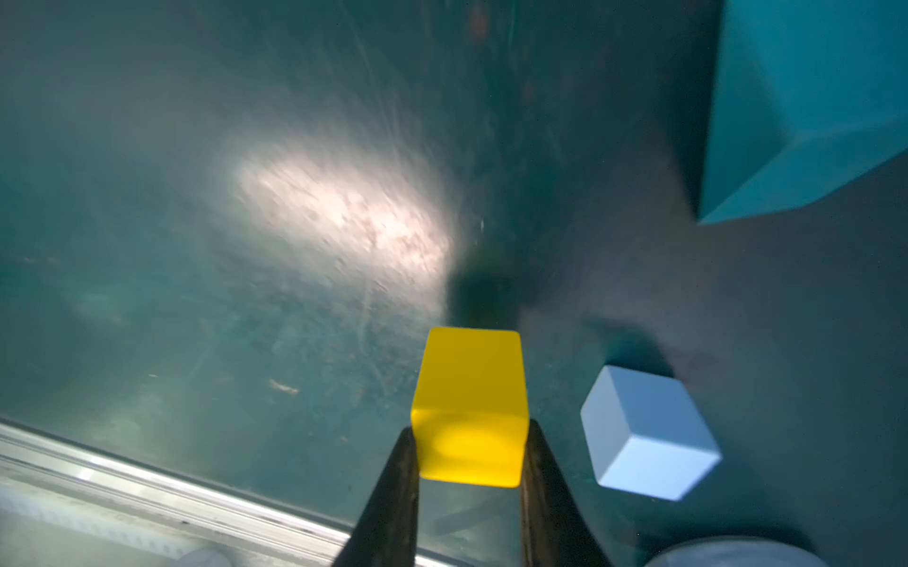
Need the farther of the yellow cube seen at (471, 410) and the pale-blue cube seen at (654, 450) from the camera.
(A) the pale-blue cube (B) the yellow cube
A
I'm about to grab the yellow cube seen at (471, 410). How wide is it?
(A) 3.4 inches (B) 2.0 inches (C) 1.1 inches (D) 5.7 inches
C
